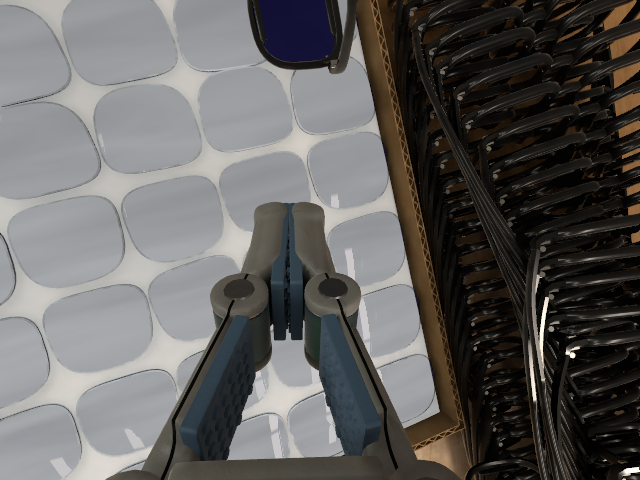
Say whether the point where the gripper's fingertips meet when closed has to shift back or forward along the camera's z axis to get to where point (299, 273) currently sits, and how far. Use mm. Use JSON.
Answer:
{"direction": "back", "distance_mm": 28}

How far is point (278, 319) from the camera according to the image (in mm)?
112

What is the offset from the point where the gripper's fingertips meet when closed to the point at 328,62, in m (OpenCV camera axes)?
(0.016, -0.105, 0.084)

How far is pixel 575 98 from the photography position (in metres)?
0.241

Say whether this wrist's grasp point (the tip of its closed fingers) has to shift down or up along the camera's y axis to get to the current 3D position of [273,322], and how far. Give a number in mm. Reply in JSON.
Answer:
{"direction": "down", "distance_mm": 20}

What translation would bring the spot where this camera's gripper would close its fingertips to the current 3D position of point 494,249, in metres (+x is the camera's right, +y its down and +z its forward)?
(0.102, 0.001, 0.065)

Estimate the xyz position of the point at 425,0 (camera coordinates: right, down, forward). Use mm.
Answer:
(58, -131, 212)

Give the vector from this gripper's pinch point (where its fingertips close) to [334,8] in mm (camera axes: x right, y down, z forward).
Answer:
(19, -134, 82)

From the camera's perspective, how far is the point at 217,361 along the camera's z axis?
8.3 centimetres

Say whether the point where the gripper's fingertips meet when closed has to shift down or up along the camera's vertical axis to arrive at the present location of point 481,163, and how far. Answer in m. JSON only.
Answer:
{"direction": "up", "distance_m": 0.046}

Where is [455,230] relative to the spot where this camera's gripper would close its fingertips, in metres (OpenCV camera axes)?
(0.092, -0.010, 0.097)

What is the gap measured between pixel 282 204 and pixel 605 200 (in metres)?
0.253

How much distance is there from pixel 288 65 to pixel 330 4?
0.138 ft

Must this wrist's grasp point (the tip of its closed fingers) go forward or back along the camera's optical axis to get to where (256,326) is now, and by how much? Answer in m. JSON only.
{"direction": "back", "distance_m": 0.036}

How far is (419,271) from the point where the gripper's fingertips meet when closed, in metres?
0.139

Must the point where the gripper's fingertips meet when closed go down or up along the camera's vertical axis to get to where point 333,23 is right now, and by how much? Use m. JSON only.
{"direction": "up", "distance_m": 0.126}

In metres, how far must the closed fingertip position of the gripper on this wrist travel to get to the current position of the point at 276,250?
0.021

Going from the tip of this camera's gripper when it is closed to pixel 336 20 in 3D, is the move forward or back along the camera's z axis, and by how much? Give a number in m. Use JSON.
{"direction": "forward", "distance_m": 0.083}

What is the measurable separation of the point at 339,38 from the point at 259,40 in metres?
0.045

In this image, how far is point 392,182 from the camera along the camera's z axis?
252 mm
